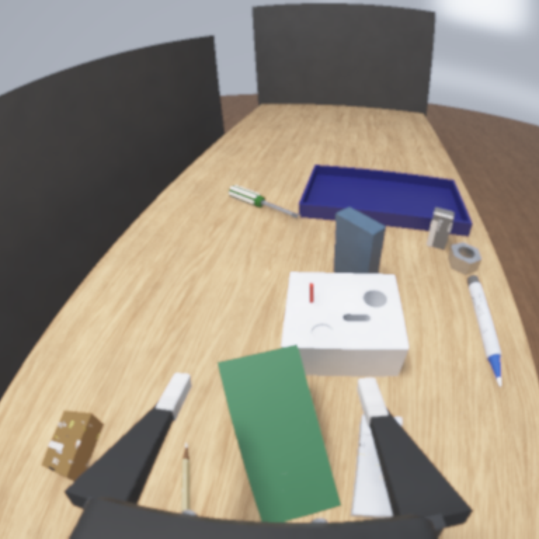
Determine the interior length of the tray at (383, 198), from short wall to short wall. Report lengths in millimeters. 246 mm
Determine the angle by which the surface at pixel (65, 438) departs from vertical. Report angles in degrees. 66 deg
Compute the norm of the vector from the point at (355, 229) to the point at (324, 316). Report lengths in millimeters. 98 mm
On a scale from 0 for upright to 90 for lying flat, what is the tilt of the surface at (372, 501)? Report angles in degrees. 90 deg
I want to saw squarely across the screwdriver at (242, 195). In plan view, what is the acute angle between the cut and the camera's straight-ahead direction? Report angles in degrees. 43 deg
